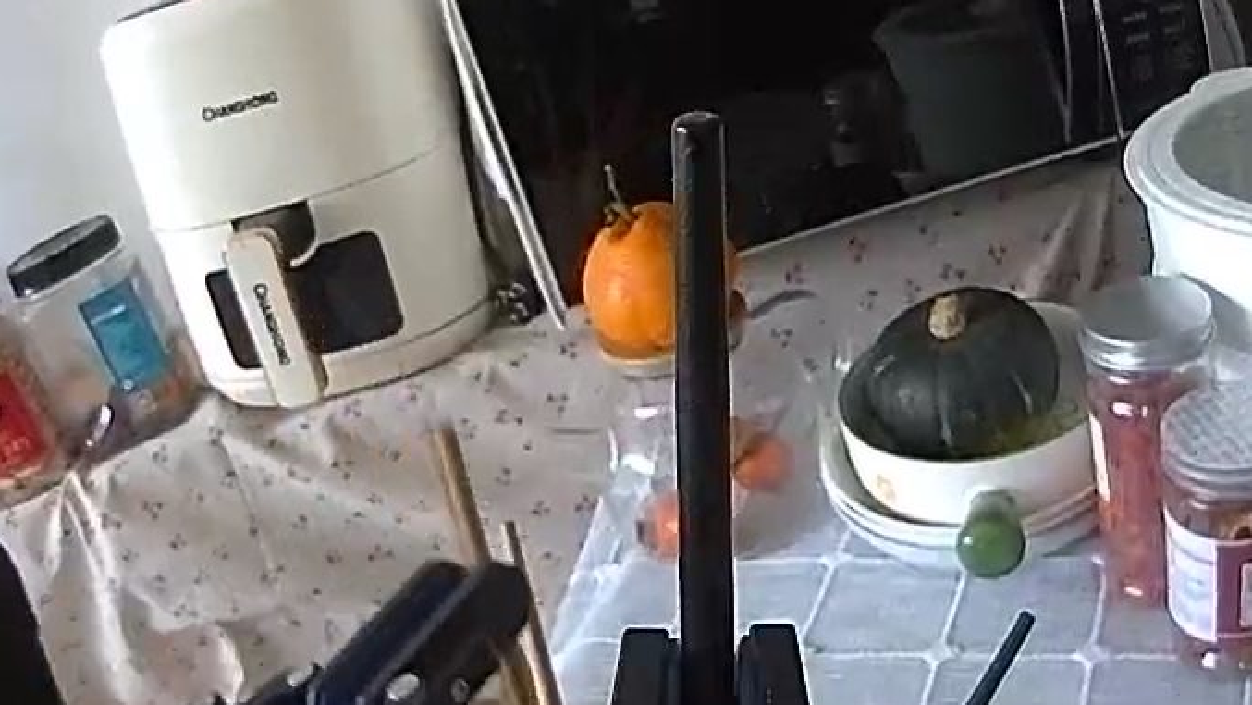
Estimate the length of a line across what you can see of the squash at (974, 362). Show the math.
Real span: about 10.3 cm
Endpoints: (888, 449), (1031, 306)
Span in pixels = sqrt((1031 - 888)^2 + (449 - 306)^2) = 202 px
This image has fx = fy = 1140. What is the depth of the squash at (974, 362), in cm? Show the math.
Depth = focal length * real span / span in pixels = 1140 * 10.3 / 202 = 58.1 cm
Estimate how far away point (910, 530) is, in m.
0.548
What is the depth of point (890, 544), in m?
0.565
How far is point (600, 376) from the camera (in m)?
0.759
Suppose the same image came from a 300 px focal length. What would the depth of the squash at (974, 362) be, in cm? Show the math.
Depth = focal length * real span / span in pixels = 300 * 10.3 / 202 = 15.3 cm
